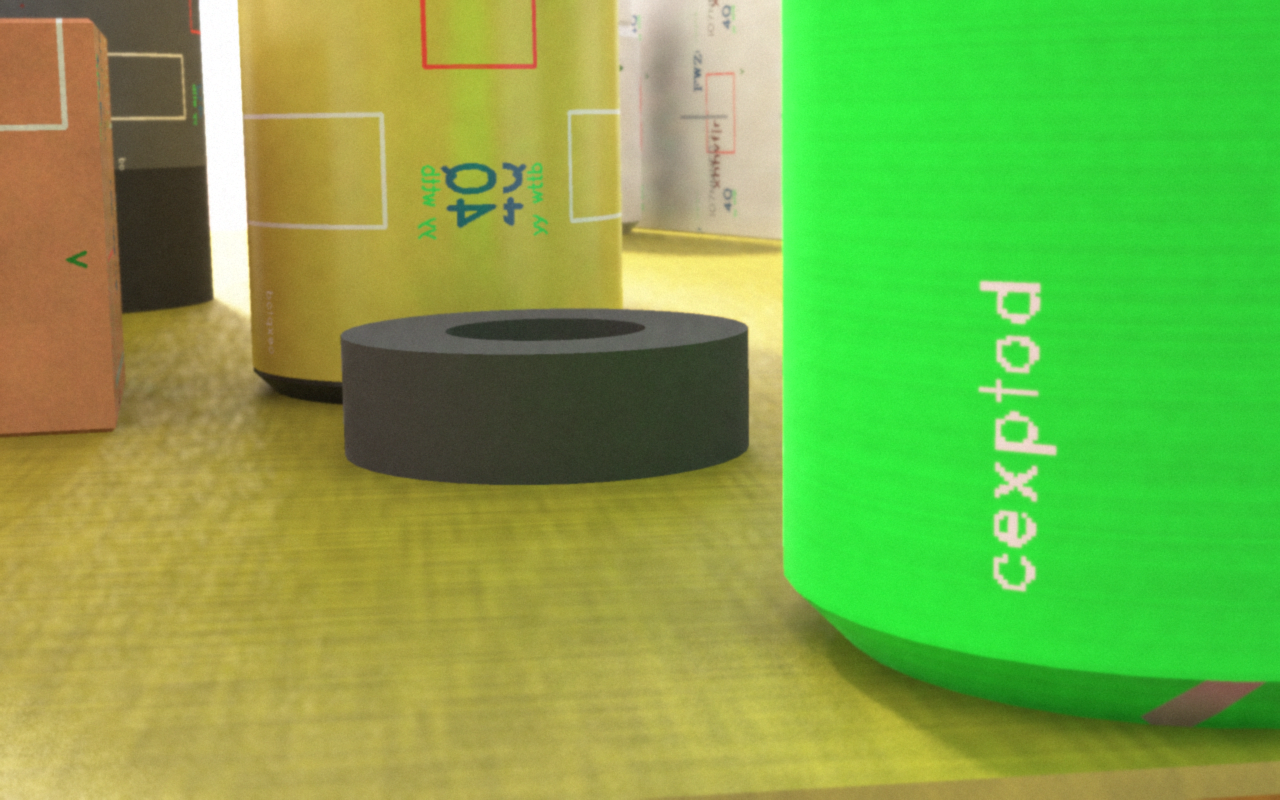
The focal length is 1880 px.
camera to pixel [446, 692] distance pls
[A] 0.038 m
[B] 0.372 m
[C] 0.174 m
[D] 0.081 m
C
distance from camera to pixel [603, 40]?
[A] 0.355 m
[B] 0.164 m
A
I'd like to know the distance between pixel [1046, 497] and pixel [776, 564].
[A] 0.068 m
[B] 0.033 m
A
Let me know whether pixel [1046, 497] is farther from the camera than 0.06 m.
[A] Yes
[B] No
A
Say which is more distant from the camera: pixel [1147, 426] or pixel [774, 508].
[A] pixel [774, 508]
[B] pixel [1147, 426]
A
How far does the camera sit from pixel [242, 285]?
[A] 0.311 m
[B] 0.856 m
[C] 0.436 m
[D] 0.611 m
D
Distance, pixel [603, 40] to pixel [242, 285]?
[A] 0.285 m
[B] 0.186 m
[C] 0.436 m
A
